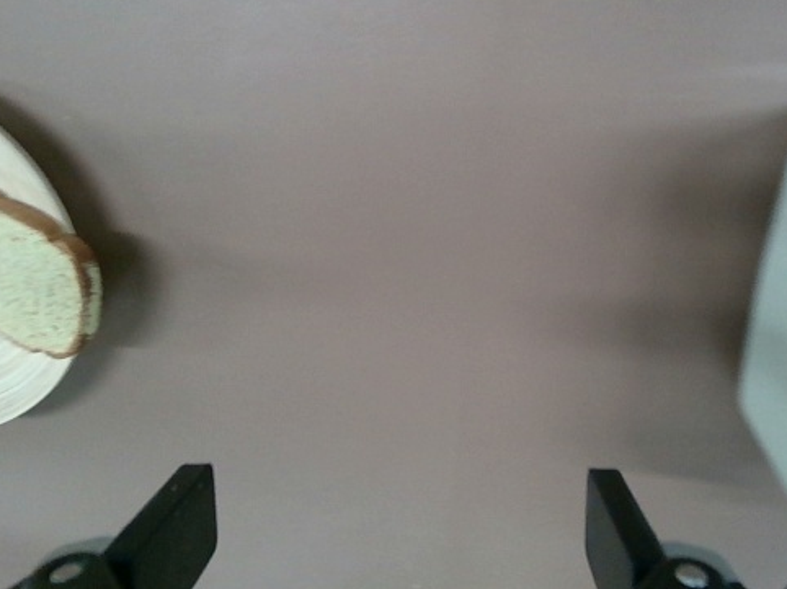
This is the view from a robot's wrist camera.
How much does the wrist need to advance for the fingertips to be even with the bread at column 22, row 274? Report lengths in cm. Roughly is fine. 30 centimetres
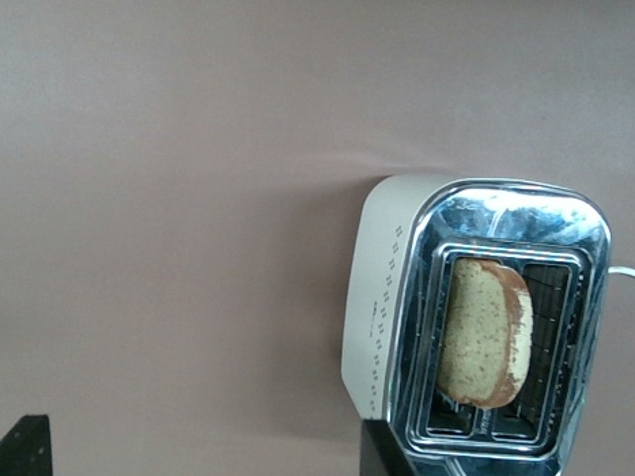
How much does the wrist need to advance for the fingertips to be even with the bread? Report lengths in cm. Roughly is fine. 20 centimetres
